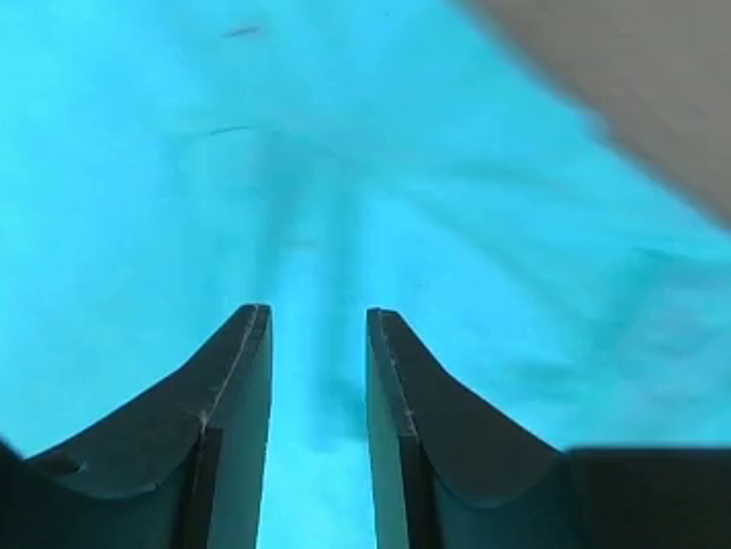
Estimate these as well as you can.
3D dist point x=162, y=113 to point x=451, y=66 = 11.2 cm
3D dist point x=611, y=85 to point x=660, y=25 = 2.9 cm
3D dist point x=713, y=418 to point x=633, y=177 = 10.4 cm
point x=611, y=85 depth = 30.8 cm
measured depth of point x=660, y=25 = 30.5 cm
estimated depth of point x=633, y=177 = 31.4 cm
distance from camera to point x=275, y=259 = 31.2 cm
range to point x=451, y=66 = 30.3 cm
